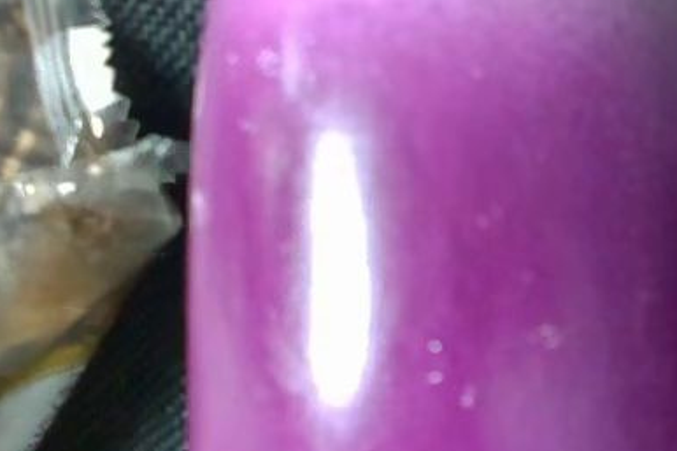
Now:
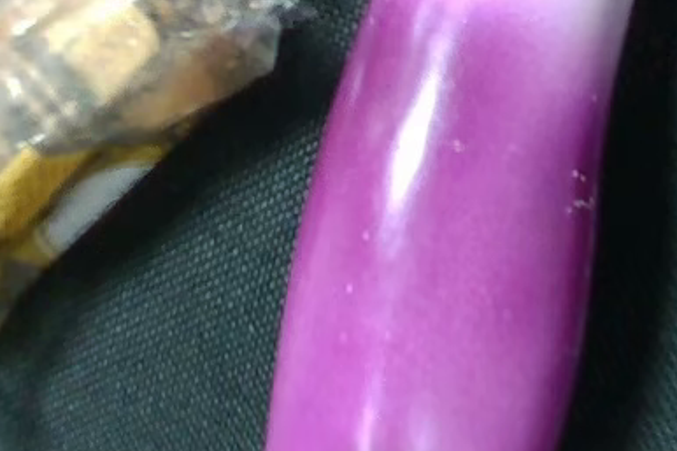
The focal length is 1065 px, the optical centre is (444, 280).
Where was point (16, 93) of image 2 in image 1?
out of view
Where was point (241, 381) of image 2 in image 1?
out of view
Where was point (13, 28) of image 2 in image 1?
out of view
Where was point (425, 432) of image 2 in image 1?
out of view
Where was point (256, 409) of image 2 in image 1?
out of view
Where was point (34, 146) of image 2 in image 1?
out of view
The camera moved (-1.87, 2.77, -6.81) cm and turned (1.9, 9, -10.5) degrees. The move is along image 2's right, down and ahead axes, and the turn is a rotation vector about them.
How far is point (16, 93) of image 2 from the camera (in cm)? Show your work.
Same point in image 1: out of view, so can't triangulate
Depth by eye ≈ 17.8 cm
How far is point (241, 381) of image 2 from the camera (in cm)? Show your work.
Same point in image 1: out of view, so can't triangulate
Depth by eye ≈ 22.0 cm
